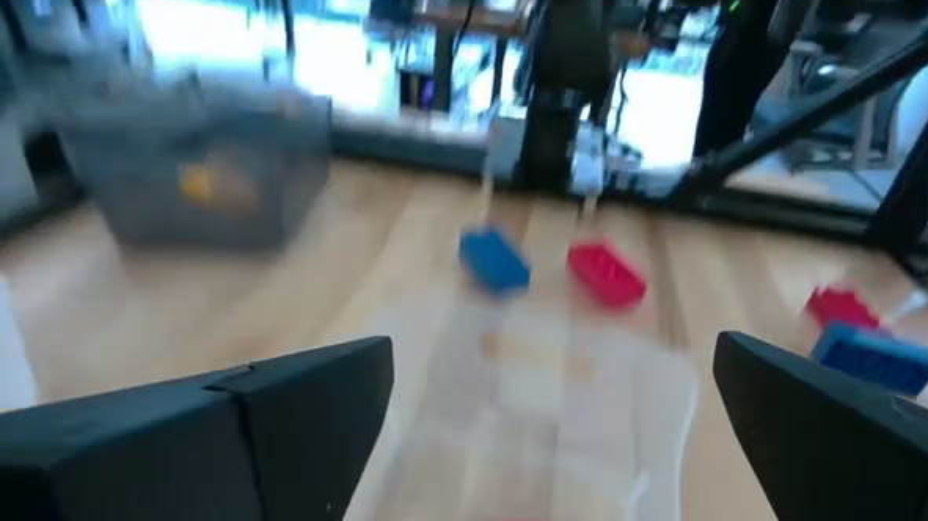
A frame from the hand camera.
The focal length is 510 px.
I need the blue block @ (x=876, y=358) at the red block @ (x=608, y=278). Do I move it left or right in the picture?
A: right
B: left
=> B
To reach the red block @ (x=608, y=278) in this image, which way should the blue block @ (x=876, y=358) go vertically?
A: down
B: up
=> B
